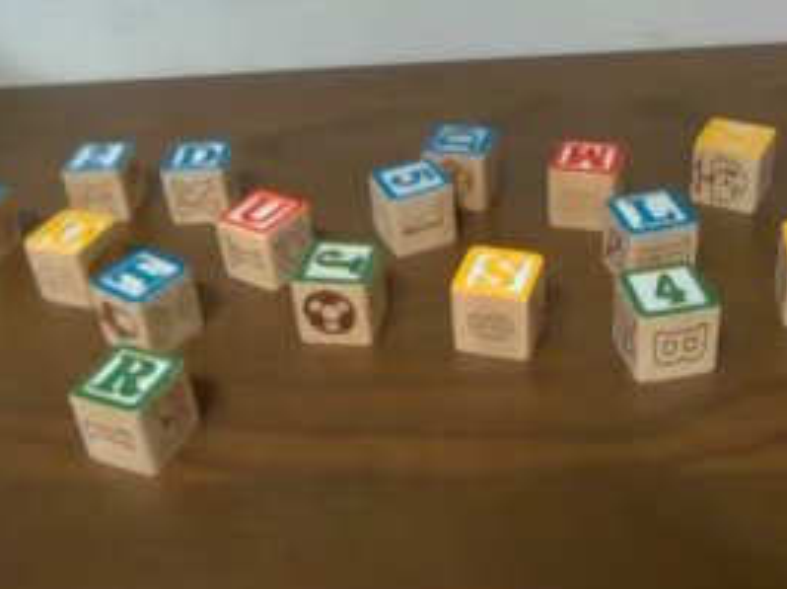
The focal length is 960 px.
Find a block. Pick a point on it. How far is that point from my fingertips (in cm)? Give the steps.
Where the fingertips would meet: at (408, 567), depth: about 9.5 cm
Block: at (134, 401), depth: about 32.0 cm
Forward = object depth - fingertip depth = 32.0 - 9.5 = 22.5 cm
Right of the fingertips: about -9.2 cm
Down from the fingertips: about 2.7 cm
Distance = sqrt(forward^2 + right^2 + down^2) = sqrt(22.5^2 + (-9.2)^2 + 2.7^2) = 24.5 cm
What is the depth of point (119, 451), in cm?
33.1
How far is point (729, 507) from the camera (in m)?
0.299
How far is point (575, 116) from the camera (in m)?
0.536
